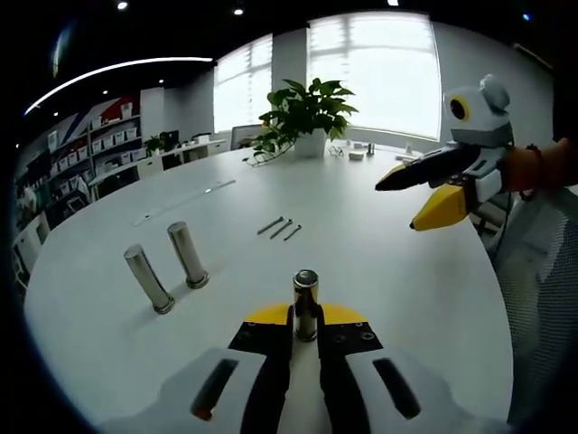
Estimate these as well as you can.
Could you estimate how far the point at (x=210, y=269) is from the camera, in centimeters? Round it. 19cm from the camera.
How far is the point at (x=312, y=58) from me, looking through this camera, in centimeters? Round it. I'd estimate 200cm.
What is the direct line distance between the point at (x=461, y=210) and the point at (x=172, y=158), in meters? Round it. I'd say 3.85m.
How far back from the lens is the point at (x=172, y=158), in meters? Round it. The depth is 2.81m.
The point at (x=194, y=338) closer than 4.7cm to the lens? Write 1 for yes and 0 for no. 0
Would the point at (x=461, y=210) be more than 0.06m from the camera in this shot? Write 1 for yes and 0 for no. 1
